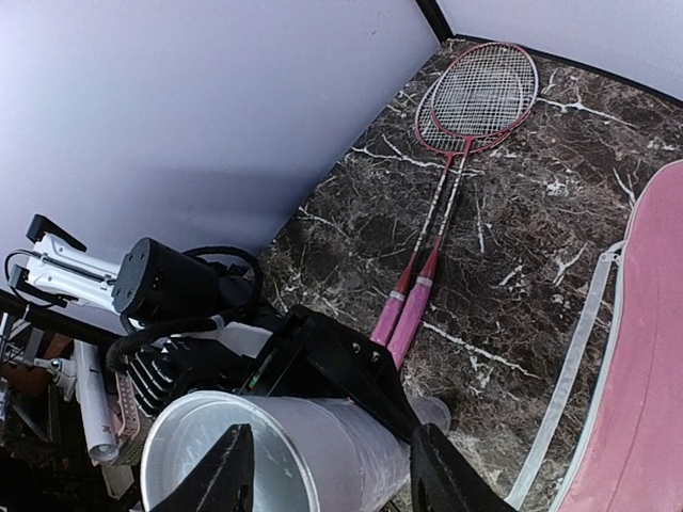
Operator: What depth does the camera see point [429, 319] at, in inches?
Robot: 18.9 inches
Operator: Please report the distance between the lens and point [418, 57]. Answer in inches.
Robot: 29.3 inches
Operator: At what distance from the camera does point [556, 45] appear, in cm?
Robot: 50.4 centimetres
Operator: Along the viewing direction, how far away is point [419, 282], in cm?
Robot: 48.8 centimetres
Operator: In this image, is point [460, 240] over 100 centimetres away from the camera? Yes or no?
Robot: no
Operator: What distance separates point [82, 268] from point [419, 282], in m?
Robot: 0.413 metres
